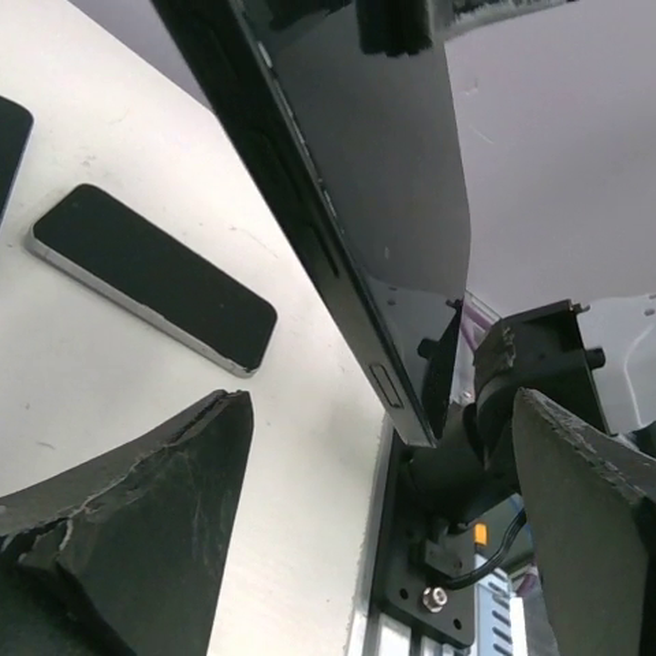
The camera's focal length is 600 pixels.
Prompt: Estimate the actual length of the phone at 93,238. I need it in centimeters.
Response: It measures roughly 14.4 centimeters.

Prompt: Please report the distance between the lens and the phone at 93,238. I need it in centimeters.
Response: It's 33.9 centimeters away.

